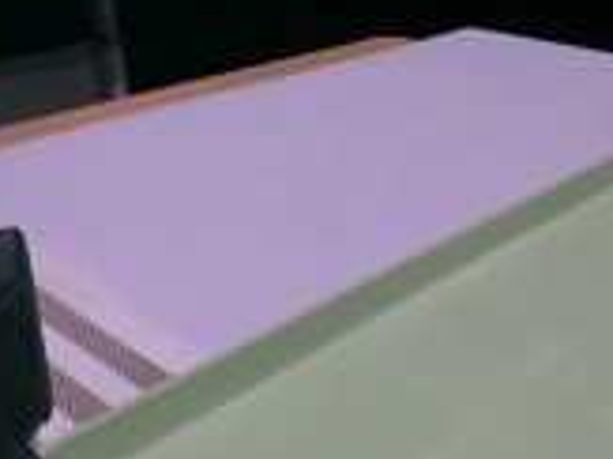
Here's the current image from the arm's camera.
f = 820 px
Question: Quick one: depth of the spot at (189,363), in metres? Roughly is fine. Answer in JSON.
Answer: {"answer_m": 0.28}

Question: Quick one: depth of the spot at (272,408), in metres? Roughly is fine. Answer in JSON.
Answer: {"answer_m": 0.24}

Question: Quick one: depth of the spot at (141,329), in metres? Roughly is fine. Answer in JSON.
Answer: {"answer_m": 0.30}

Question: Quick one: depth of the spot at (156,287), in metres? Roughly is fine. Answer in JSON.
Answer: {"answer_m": 0.32}

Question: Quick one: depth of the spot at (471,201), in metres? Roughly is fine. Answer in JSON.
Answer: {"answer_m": 0.39}

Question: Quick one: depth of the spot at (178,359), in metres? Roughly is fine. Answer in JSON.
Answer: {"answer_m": 0.28}

